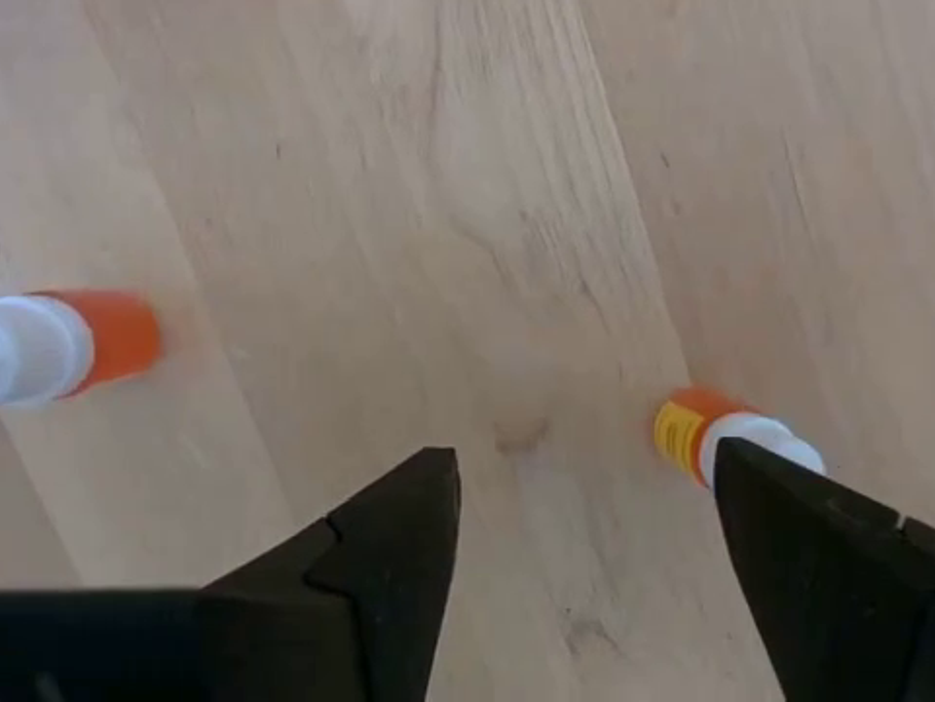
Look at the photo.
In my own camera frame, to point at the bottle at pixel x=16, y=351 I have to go up.
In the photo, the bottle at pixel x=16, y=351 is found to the left of the gripper.
